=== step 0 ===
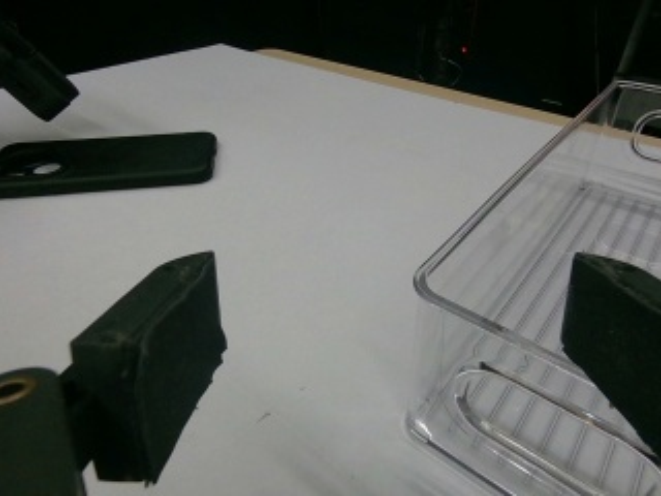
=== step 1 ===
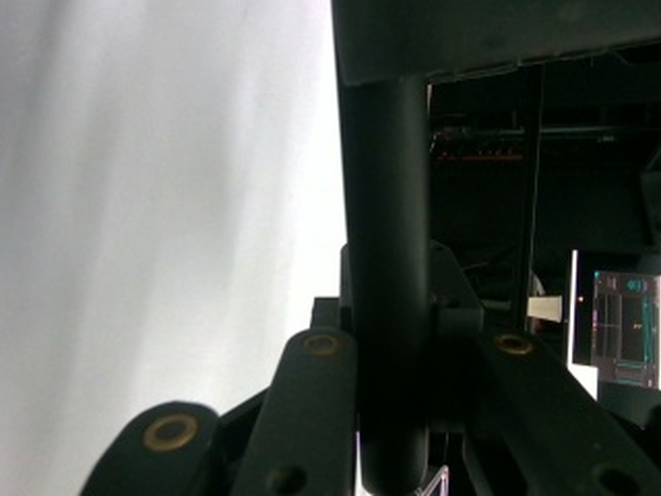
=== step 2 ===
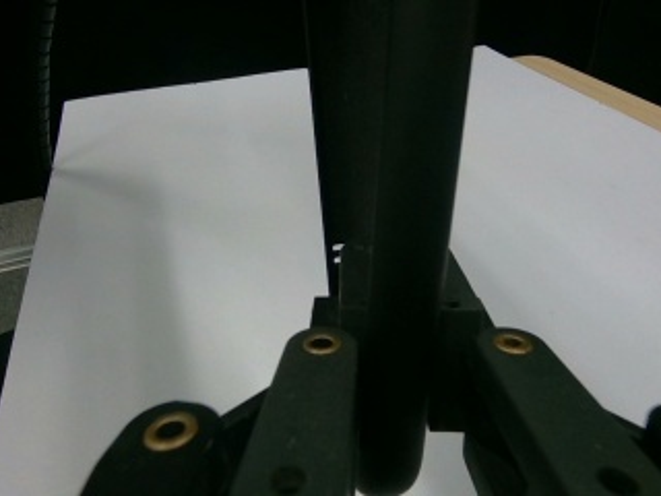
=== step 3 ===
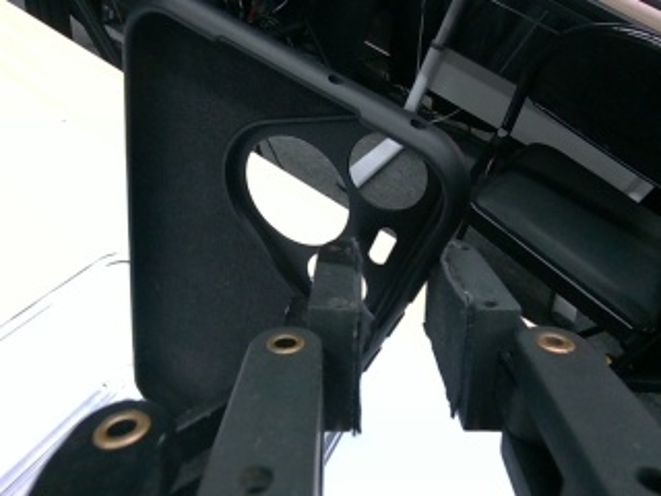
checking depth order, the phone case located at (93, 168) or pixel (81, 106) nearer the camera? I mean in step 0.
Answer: Closer: the phone case located at (93, 168)
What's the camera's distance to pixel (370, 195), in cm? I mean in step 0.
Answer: I'd estimate 31.4 centimetres.
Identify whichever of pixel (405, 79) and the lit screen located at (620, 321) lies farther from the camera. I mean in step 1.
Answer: I think the lit screen located at (620, 321).
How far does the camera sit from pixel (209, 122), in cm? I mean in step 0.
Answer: 42.8 centimetres, roughly.
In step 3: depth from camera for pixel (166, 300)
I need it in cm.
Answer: I'd estimate 16.4 centimetres.
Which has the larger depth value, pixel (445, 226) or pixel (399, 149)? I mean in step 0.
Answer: Pixel (399, 149) is the more distant one.
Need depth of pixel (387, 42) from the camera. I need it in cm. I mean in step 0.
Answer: I'd estimate 160.0 centimetres.
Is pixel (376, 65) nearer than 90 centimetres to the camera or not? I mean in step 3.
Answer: No
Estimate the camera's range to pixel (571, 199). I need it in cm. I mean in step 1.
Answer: About 185.0 centimetres.
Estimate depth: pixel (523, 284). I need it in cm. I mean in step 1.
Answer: Around 107.9 centimetres.
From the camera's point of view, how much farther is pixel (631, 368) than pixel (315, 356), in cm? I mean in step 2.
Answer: Roughly 13.0 centimetres.
